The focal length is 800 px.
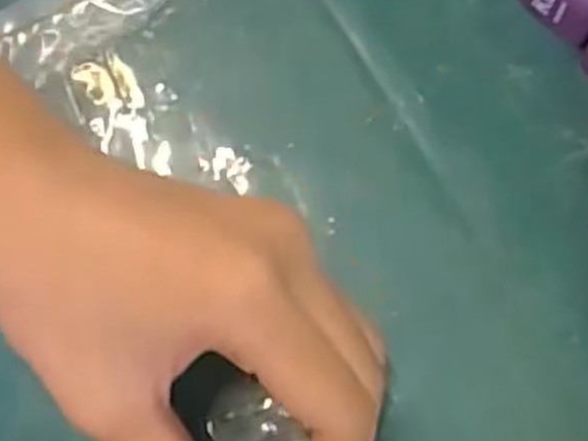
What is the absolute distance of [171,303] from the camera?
7.44 inches

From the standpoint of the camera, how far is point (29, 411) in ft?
0.861

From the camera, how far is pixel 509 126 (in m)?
0.296

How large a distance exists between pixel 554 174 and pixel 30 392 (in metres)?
0.195

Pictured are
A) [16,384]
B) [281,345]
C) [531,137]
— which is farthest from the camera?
[531,137]

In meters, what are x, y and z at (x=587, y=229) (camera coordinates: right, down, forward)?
(0.103, 0.003, 0.277)

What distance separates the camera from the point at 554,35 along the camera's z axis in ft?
0.952

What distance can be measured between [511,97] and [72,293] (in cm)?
17.9

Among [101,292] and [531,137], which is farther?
[531,137]

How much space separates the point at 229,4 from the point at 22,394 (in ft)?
0.521

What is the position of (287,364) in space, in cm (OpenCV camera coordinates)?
(-0.2, 3.4, 19.0)

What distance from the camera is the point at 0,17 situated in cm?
28.7

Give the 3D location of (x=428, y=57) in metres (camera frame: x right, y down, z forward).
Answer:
(0.053, -0.064, 0.311)

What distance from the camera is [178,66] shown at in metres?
0.315

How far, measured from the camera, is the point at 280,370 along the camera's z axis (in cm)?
19.0

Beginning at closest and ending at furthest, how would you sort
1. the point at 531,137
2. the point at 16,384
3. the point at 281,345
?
the point at 281,345 → the point at 16,384 → the point at 531,137

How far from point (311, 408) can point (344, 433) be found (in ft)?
0.036

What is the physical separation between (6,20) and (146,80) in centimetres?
5.4

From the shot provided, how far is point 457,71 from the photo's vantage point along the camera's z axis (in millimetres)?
305

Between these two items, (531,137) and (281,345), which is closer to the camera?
(281,345)

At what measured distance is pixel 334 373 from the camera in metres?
0.193

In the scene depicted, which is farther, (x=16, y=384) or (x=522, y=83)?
(x=522, y=83)

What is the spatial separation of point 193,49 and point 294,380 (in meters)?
0.165
